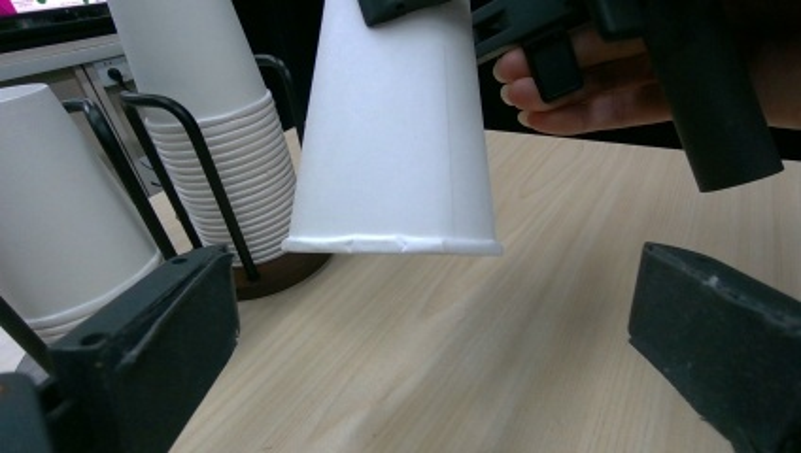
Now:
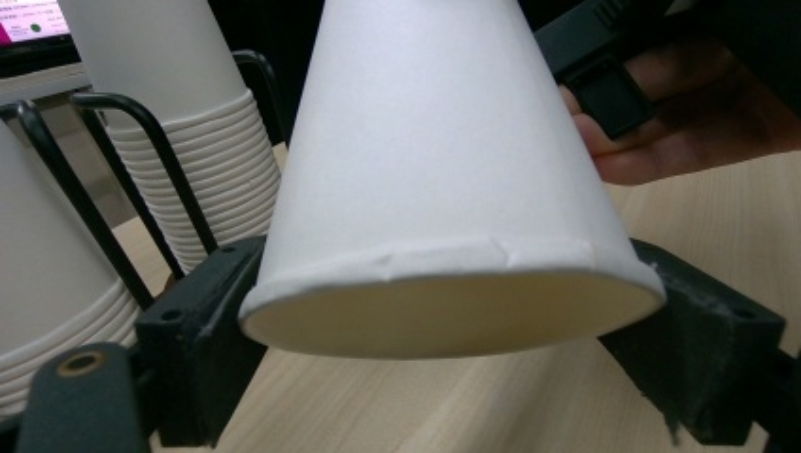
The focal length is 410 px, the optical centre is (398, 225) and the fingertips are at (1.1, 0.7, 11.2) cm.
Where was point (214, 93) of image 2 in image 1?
[240, 94]
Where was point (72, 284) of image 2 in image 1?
[122, 254]
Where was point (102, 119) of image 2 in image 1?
[141, 113]
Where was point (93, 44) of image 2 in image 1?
[140, 47]
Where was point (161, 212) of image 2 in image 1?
[189, 195]
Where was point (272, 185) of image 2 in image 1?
[286, 175]
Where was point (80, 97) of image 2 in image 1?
[126, 95]
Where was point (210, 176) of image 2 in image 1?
[235, 166]
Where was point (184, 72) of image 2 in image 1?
[215, 76]
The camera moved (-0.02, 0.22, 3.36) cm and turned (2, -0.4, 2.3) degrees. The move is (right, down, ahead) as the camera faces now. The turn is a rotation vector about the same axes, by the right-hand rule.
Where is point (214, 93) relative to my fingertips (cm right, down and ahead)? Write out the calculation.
Same point in image 1: (240, 94)
Lens distortion: small
With the camera's turn undone = (240, 94) rotated by (-2, 0.4, -2.3) degrees = (240, 116)
Shift in x = 240 − 214 = 26 px
Pixels from centre = 240 − 398 = -158 px
Depth = (focal length × move right − pixels from centre × move ahead) / shift = (410 × (-0.02) − (-158) × 3.36) / 26 = (-8.2 − (-530.88)) / 26 = 522.68 / 26 = 20.1 cm
Right of the camera ≈ -9.1 cm
Down from the camera ≈ -6.6 cm
Offset = (right, down, depth) − fingertips = (-9.1, -6.6, 20.1) − (1.1, 0.7, 11.2) = (-10.2, -7.3, 8.9) cm
Between the fingers? no
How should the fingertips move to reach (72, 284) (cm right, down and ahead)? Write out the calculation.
Same point in image 1: (122, 254)
Lens distortion: small
With the camera's turn undone = (122, 254) rotated by (-2, 0.4, -2.3) degrees = (127, 279)
Shift in x = 127 − 72 = 55 px
Pixels from centre = 127 − 398 = -271 px
Depth = (focal length × move right − pixels from centre × move ahead) / shift = (410 × (-0.02) − (-271) × 3.36) / 55 = (-8.2 − (-910.56)) / 55 = 902.36 / 55 = 16.4 cm
Right of the camera ≈ -13.2 cm
Down from the camera ≈ 2.4 cm
Offset = (right, down, depth) − fingertips = (-13.2, 2.4, 16.4) − (1.1, 0.7, 11.2) = (-14.3, 1.7, 5.2) cm
Between the fingers? no
